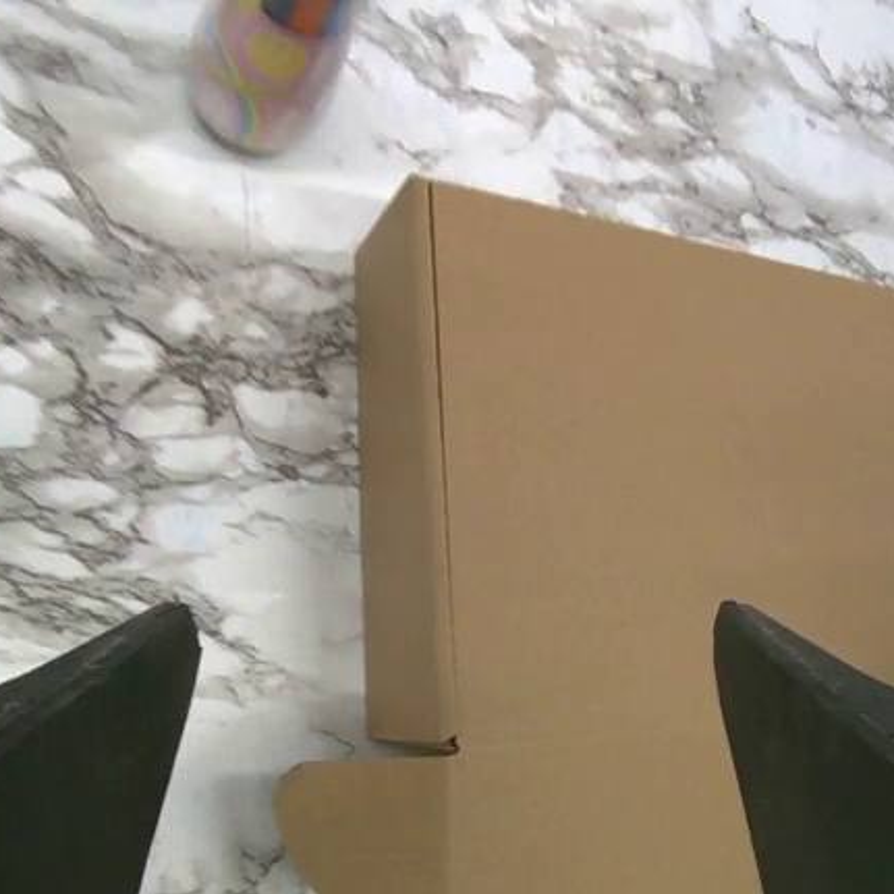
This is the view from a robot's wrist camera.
[request] If you guide a person sharing the camera's view toward the small bottle at 270,42 by clock directions, with 12 straight ahead, is it closer to 9 o'clock or 3 o'clock?
1. 3 o'clock 2. 9 o'clock
[reply] 2.
[request] Which way should the paper box at 660,440 slide to reach the nearer side edge of the photo, left or right?
1. left 2. right
[reply] 2.
[request] Annotating this image, I draw a line starting at the small bottle at 270,42 and ending at the gripper. Does it head right or left?
1. left 2. right
[reply] 2.
